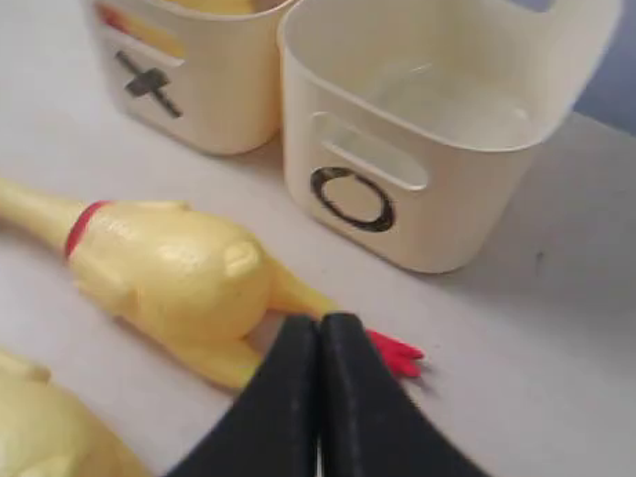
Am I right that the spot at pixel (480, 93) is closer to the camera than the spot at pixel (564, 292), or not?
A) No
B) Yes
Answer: A) No
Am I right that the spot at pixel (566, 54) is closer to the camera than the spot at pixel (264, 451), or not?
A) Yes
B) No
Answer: B) No
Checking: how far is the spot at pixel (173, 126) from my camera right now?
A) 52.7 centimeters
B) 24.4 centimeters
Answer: A) 52.7 centimeters
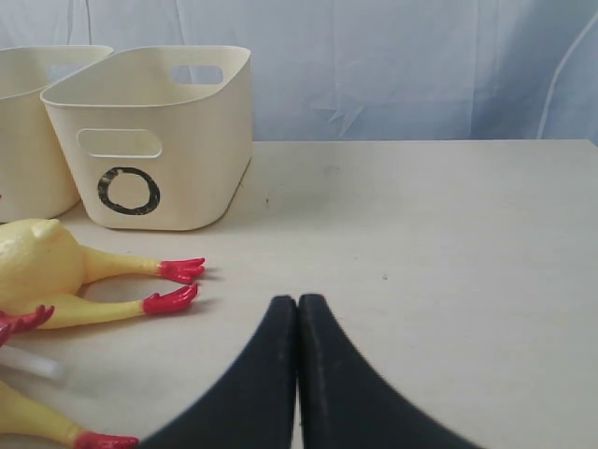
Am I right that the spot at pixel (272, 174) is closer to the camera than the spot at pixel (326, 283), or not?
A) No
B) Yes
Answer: A) No
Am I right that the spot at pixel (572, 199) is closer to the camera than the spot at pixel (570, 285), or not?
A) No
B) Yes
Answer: A) No
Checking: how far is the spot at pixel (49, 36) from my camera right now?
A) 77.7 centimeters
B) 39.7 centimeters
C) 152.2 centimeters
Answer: A) 77.7 centimeters
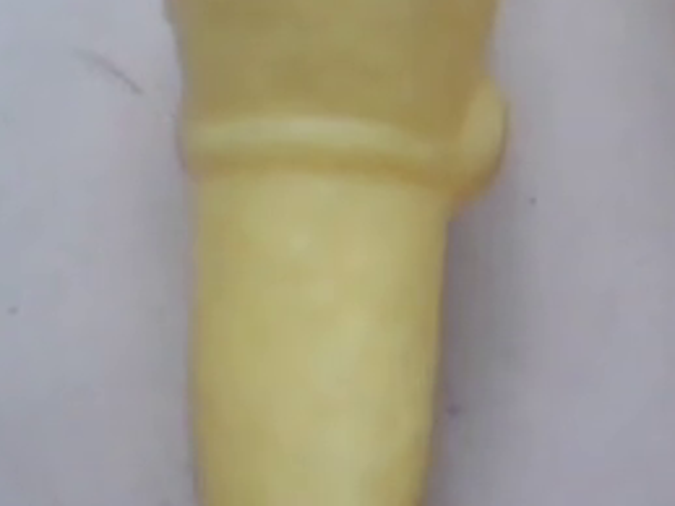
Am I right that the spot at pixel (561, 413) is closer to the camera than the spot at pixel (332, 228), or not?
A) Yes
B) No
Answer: B) No
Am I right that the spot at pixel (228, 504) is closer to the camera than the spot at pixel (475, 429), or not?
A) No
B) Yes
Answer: B) Yes
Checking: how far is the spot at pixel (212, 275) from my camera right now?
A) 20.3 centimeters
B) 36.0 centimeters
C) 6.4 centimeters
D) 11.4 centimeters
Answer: D) 11.4 centimeters
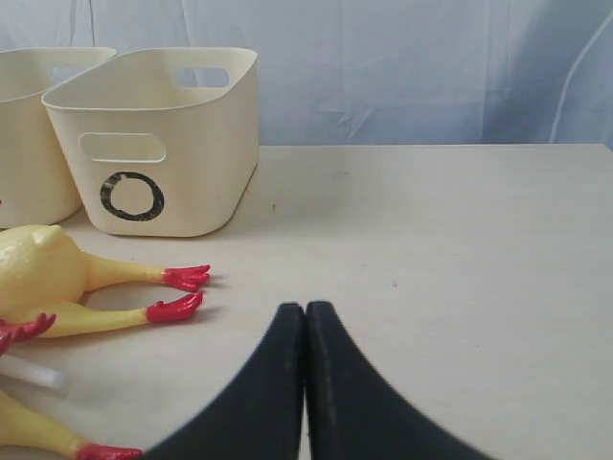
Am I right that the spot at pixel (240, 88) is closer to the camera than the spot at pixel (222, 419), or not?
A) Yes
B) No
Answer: B) No
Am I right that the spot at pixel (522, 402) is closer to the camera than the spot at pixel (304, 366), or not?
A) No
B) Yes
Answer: A) No
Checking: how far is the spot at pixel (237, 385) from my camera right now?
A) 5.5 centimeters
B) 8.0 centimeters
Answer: B) 8.0 centimeters
